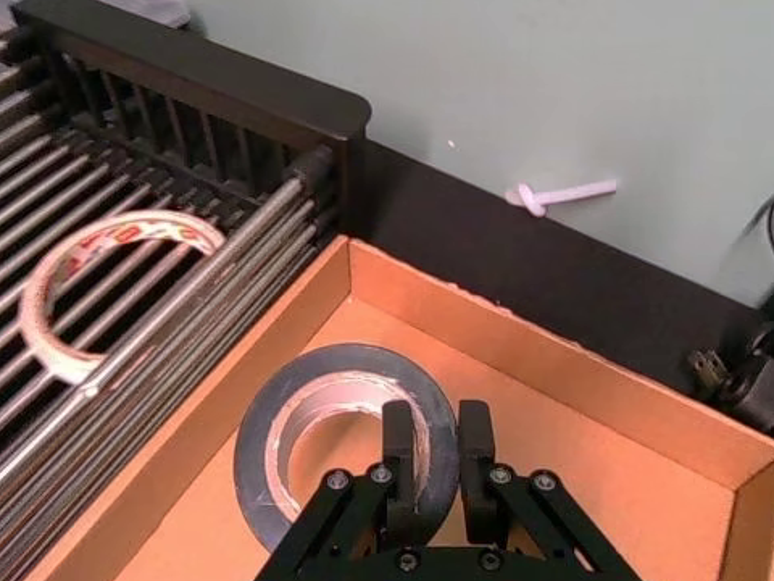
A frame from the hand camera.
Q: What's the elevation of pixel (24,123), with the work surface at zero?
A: 1.9 cm
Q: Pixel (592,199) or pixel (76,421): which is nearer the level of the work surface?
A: pixel (592,199)
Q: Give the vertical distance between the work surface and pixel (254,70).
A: 8.3 cm
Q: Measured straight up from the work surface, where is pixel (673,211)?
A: 3.5 cm
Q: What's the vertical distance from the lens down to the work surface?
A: 24.1 cm
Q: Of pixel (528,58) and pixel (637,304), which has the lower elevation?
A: pixel (637,304)
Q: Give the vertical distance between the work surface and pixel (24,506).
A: 4.8 cm
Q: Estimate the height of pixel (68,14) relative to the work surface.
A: 8.1 cm
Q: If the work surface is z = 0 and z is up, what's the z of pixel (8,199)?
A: 0.0 cm
